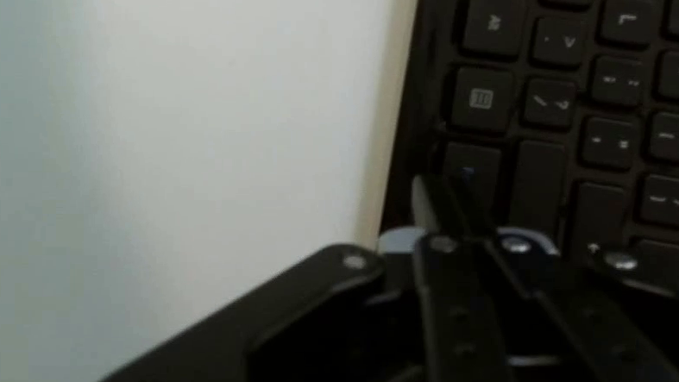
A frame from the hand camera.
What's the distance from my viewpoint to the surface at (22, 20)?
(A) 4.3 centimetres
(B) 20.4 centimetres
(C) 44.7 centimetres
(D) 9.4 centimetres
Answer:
B
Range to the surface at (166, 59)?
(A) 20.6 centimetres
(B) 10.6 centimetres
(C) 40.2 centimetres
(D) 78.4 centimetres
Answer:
A
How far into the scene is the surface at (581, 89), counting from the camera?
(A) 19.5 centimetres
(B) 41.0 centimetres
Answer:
A
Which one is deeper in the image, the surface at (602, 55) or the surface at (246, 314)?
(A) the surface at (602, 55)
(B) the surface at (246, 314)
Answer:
A
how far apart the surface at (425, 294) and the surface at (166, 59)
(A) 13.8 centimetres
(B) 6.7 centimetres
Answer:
A
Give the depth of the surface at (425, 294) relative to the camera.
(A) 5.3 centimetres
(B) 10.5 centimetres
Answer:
B
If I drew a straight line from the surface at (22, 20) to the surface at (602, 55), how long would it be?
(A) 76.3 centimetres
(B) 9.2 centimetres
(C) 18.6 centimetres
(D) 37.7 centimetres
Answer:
C
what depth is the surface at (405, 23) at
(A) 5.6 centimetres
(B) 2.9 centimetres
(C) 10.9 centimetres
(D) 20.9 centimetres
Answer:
D
